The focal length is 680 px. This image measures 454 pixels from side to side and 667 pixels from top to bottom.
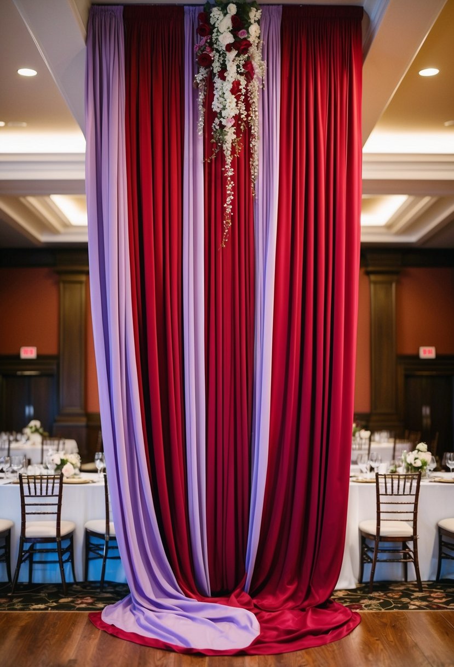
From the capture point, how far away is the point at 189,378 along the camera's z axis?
4.78m

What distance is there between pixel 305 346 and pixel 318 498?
3.54ft

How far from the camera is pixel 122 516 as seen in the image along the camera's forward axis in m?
4.70

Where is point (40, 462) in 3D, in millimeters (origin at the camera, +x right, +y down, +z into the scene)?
(-2722, 1880, 9859)

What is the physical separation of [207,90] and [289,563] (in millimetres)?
3426

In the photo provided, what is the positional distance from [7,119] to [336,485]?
5.16 m

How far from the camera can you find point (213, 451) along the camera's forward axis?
4848 millimetres

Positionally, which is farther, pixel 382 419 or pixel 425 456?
pixel 382 419

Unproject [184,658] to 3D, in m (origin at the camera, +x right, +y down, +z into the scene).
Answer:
(-0.26, 1.97, 4.10)

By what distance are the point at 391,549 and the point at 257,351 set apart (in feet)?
7.44

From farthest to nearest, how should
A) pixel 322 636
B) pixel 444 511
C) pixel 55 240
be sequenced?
pixel 55 240, pixel 444 511, pixel 322 636

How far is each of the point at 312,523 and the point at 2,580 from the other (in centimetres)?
298

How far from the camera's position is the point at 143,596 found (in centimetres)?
467

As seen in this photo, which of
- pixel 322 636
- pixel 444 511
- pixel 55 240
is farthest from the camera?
pixel 55 240

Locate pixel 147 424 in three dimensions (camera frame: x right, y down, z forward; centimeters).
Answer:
(-57, 65, 484)

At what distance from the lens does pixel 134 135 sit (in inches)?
193

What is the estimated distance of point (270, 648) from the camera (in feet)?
13.7

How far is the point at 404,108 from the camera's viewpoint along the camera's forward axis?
6926 mm

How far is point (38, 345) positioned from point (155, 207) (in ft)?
25.0

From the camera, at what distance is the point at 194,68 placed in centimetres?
491

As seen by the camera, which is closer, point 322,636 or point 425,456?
point 322,636

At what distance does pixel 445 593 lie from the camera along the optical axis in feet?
18.5

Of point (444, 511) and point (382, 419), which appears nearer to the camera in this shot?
point (444, 511)
